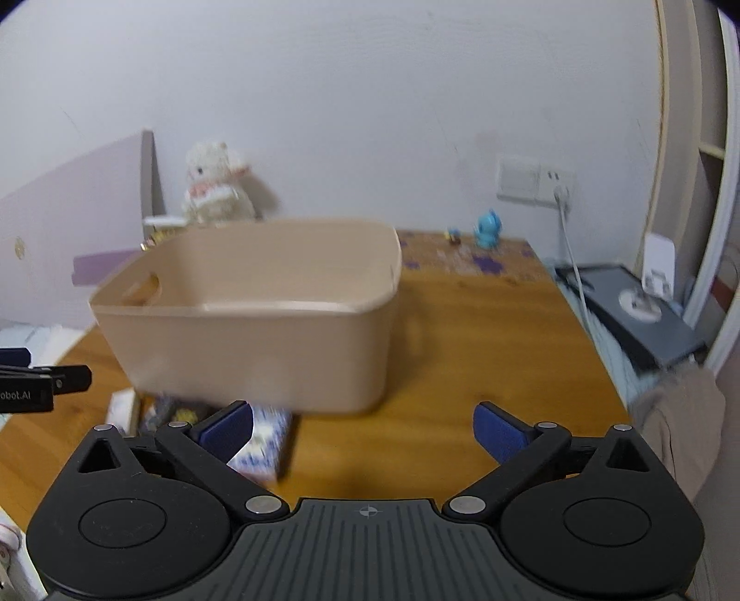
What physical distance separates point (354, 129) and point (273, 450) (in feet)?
1.970

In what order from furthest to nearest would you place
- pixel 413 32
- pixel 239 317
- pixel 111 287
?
1. pixel 413 32
2. pixel 111 287
3. pixel 239 317

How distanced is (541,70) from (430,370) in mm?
617

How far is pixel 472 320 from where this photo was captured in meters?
0.423

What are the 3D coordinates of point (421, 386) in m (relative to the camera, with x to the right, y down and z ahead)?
(0.050, 0.060, 0.330)

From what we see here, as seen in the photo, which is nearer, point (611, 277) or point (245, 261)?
point (245, 261)

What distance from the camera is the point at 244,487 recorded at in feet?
0.206

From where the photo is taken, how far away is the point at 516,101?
1.718 feet

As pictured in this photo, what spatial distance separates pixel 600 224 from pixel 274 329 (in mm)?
741

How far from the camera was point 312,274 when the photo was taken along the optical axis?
42.1cm

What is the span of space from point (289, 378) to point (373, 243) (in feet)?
0.646

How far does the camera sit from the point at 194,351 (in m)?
0.244

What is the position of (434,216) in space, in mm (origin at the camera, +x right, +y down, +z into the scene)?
(136, -223, 685)

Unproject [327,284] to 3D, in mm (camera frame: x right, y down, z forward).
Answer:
(-52, -50, 425)

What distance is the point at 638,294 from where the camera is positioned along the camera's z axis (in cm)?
52.3

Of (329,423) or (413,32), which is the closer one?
(329,423)

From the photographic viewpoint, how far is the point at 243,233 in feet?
1.307

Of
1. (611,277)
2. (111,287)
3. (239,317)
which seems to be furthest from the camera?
(611,277)

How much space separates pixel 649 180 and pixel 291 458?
2.844 feet

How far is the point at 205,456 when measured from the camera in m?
0.072

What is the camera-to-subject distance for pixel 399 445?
271 mm

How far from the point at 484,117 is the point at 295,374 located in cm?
59.8

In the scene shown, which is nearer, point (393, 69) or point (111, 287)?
point (111, 287)
